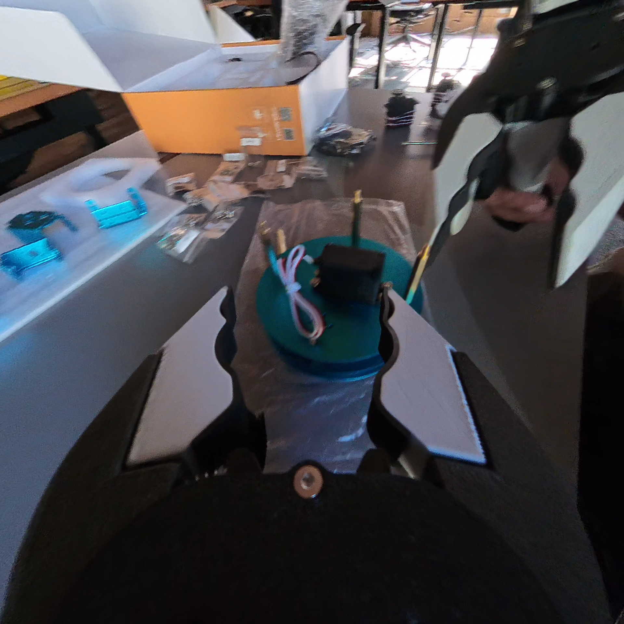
1. am i right that pixel [43, 466] is further from camera than pixel [192, 118]
(Y/N)
N
2. Report the depth value at pixel [405, 71]. Use inches.
121.6
3. how far apart pixel [192, 118] and pixel [143, 413]
Use inches.
19.0
